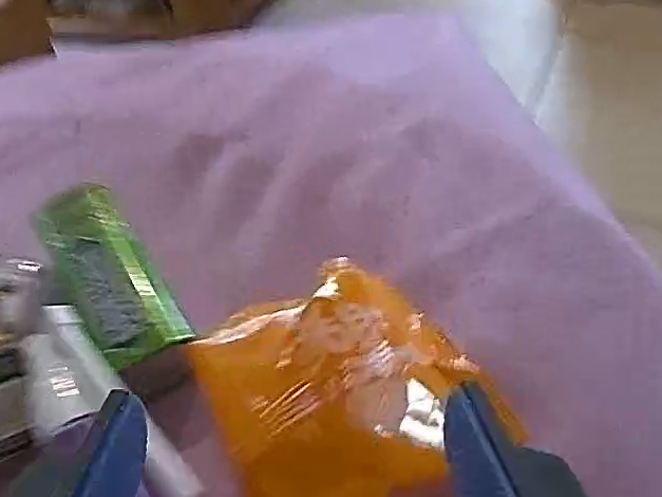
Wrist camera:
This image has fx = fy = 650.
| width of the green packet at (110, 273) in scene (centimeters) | 3 |
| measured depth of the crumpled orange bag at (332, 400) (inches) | 5 |
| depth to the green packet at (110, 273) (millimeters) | 176 |
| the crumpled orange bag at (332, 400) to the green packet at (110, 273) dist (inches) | 3 |
